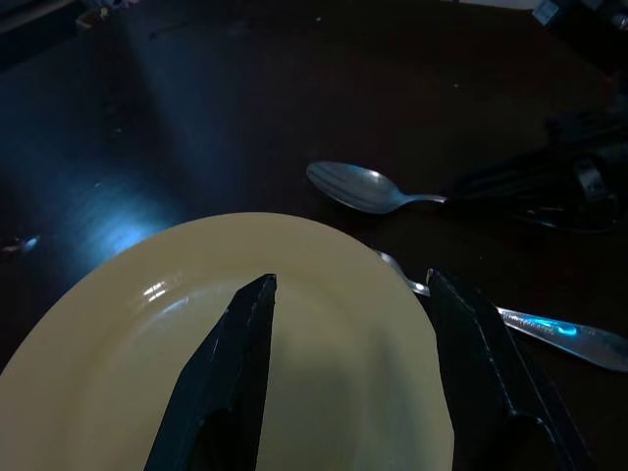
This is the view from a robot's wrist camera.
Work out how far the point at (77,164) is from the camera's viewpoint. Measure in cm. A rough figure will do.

34 cm, roughly.

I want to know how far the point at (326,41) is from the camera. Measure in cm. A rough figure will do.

Estimated at 44 cm.

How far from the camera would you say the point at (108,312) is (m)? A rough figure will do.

Its depth is about 0.21 m.

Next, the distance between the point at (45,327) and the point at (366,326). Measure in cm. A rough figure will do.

Approximately 16 cm.

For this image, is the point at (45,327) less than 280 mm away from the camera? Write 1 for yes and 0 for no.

1

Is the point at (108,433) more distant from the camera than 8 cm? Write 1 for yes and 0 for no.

1

